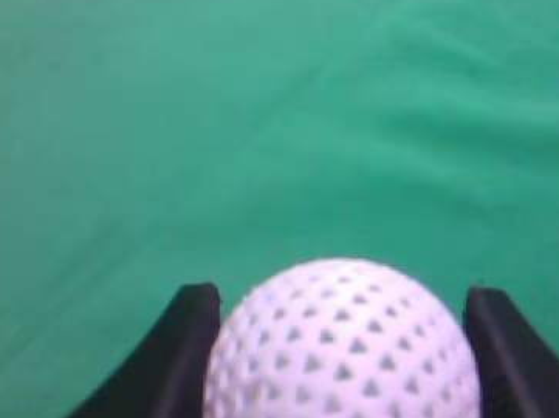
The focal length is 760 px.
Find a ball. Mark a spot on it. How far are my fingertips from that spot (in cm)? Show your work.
Where the fingertips would meet: at (347, 351), depth ≈ 12.0 cm
Ball: at (341, 417), depth ≈ 8.6 cm
Ahead = object depth - fingertip depth = 8.6 - 12.0 = -3.4 cm
Right of the fingertips ≈ -0.1 cm
Down from the fingertips ≈ -0.2 cm
Distance = √(ahead² + right² + down²) = √((-3.4)² + (-0.1)² + (-0.2)²) = 3.4 cm
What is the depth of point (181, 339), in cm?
9.9
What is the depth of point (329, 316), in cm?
9.2
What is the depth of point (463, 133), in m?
0.280
